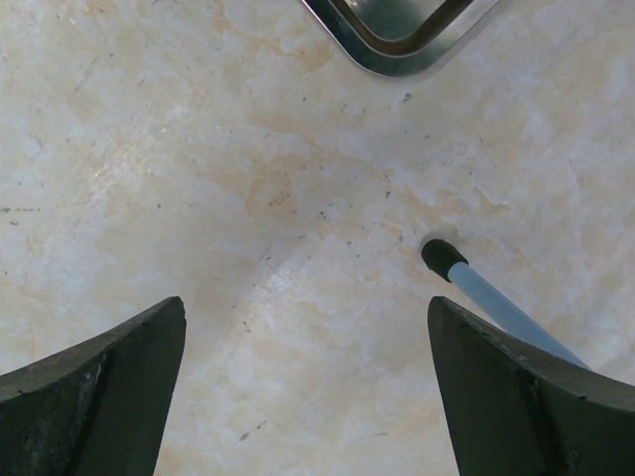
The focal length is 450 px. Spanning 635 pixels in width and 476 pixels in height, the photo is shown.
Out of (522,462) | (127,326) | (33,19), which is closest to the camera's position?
(522,462)

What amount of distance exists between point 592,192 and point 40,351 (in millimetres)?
359

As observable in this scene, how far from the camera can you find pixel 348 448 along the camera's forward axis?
12.16 inches

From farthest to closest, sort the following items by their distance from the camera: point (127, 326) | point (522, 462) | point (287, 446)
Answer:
1. point (287, 446)
2. point (127, 326)
3. point (522, 462)

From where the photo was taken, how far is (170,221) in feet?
0.84

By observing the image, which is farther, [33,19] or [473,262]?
[473,262]

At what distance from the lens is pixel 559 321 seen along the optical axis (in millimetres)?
308

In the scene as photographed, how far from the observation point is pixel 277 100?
250 millimetres

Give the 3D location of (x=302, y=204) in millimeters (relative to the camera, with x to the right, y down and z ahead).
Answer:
(-9, -20, 265)

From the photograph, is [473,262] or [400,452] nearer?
[473,262]

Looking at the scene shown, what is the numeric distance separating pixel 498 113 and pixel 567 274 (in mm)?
121

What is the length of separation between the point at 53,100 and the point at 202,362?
0.563 ft

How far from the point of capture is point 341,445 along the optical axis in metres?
0.31

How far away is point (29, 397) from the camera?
0.07 m

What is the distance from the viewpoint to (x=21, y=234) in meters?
0.25

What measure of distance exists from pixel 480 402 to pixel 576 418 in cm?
3.7

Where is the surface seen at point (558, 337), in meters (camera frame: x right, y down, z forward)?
(0.169, 0.070, 0.311)

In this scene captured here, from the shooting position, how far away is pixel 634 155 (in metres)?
0.29

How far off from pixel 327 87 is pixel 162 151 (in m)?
0.10

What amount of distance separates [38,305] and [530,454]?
269 millimetres

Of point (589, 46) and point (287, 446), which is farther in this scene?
point (287, 446)

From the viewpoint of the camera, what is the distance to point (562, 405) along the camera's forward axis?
70mm

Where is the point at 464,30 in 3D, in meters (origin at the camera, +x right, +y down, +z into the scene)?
(0.082, -0.116, 0.249)
